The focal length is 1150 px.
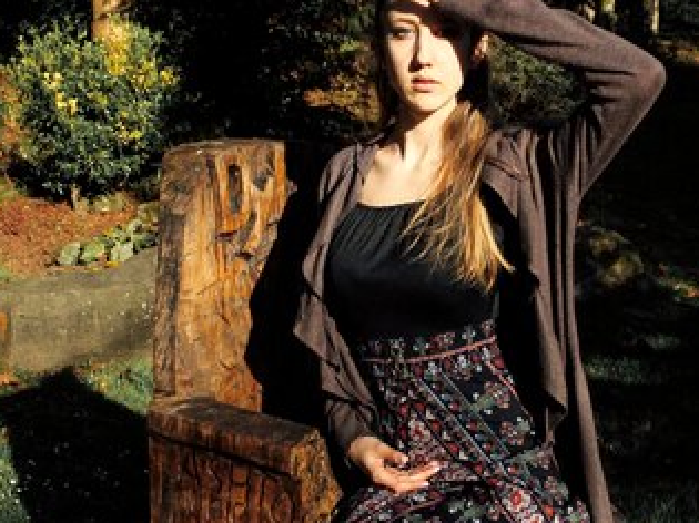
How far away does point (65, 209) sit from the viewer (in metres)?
9.90

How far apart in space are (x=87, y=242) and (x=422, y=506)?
684 cm

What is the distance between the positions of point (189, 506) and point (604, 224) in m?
9.20

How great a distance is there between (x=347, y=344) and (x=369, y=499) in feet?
1.54

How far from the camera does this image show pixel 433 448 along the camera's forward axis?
2.60 metres

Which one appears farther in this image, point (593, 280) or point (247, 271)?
point (593, 280)

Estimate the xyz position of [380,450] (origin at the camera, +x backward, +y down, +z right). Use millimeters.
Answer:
(-2587, 426, 70)

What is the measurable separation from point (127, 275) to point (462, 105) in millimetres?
4982

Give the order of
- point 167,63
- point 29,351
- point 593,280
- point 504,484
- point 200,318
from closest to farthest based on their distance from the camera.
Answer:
1. point 504,484
2. point 200,318
3. point 29,351
4. point 593,280
5. point 167,63

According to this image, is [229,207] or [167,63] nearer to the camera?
[229,207]

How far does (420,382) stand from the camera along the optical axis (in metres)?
2.66

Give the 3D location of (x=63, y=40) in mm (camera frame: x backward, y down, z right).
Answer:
(-10428, -1983, -2571)

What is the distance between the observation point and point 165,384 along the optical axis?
285cm

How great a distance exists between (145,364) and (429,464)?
4696 millimetres

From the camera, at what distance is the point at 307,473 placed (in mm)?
2487

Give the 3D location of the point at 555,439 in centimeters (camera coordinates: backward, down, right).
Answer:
(-272, 42, 49)

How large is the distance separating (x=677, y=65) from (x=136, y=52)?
12.2 meters

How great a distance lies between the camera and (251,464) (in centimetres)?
254

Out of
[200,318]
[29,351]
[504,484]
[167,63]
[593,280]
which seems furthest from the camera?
[167,63]

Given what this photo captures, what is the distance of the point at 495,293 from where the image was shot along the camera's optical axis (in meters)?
2.72

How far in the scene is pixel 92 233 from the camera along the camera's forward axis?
9445 millimetres

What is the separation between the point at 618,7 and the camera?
2569 cm
